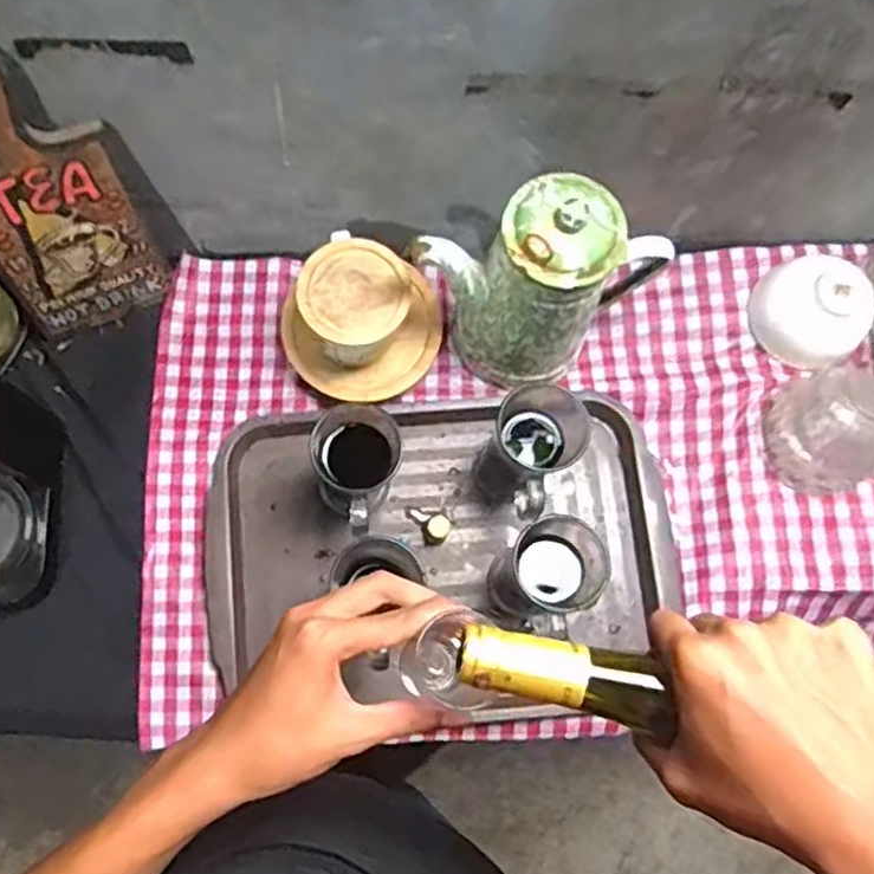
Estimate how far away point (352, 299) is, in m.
0.685
